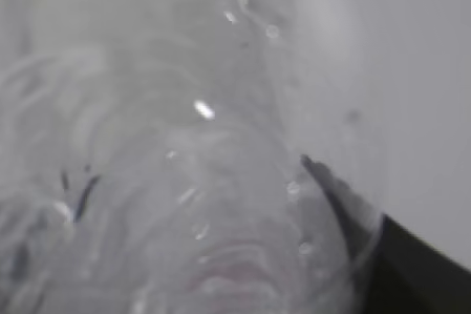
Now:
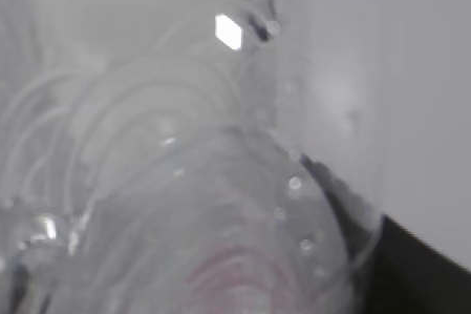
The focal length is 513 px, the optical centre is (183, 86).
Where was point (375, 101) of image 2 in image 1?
[449, 139]
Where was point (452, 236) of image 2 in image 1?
out of view
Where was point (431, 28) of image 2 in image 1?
out of view
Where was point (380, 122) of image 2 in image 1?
[461, 159]
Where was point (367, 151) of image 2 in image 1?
[457, 192]
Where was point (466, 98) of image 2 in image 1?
out of view
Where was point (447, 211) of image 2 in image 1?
out of view
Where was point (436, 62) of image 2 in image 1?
out of view
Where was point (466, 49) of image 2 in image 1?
out of view
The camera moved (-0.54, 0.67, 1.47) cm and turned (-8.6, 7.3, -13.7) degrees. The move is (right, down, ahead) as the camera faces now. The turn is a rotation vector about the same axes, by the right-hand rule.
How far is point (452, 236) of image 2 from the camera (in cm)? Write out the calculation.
In image 1: out of view, so can't triangulate
Estimated depth ≈ 29.7 cm
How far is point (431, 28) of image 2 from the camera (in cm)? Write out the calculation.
In image 1: out of view, so can't triangulate
Estimated depth ≈ 31.0 cm
